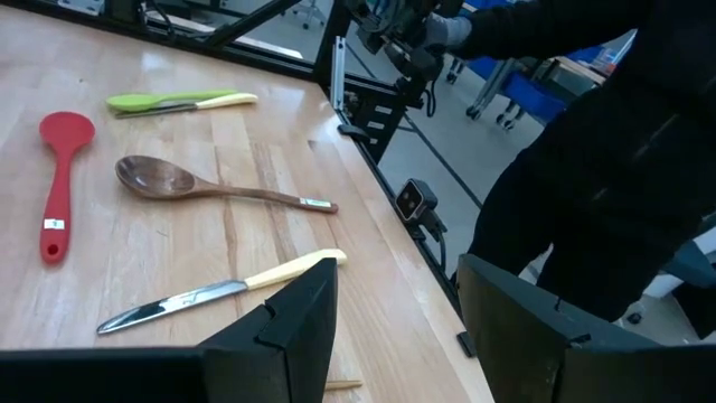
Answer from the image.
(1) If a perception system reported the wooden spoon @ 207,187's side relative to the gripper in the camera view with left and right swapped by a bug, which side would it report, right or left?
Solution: right
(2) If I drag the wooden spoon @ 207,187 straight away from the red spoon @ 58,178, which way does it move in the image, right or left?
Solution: right
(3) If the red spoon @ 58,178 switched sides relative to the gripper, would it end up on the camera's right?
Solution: yes
